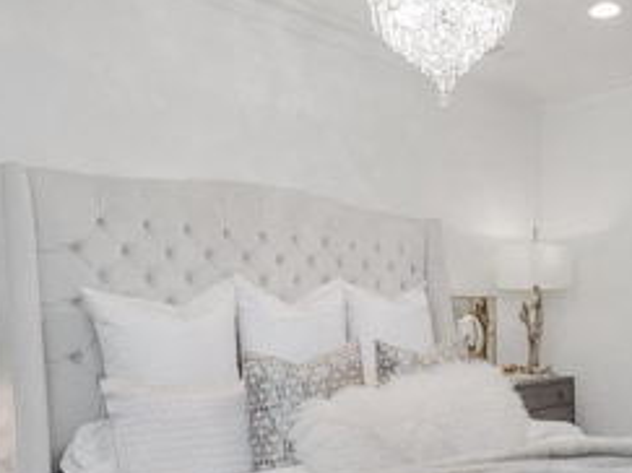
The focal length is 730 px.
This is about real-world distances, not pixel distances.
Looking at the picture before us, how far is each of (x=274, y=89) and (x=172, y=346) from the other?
1486 mm

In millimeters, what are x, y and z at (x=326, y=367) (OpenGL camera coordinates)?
(48, -494, -2745)

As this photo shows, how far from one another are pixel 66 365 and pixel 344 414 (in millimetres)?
1104

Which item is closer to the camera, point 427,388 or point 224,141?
point 427,388

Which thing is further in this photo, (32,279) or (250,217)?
(250,217)

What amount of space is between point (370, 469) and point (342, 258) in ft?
5.53

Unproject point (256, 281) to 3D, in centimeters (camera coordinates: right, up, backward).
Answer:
(-24, -22, -340)

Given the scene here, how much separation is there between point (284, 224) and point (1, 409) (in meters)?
1.39

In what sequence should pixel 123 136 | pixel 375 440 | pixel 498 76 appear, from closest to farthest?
pixel 375 440, pixel 123 136, pixel 498 76

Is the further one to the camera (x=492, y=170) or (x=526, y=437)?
(x=492, y=170)

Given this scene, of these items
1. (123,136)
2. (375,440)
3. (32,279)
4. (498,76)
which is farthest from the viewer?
(498,76)

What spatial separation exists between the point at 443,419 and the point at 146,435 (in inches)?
37.5

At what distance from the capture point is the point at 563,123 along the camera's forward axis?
195 inches

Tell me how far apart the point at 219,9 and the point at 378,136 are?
1.02 meters

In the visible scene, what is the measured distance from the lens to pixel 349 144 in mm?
4040

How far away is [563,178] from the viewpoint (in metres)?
4.90

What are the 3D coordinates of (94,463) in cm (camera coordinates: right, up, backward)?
(-72, -78, -259)

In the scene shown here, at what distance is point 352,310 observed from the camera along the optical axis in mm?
3448

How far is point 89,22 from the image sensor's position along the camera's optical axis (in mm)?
3310

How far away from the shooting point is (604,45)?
13.0 ft

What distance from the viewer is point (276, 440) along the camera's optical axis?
2.51 metres

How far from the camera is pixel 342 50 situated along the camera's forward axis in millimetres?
4076

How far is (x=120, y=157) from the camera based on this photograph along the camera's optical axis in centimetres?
330
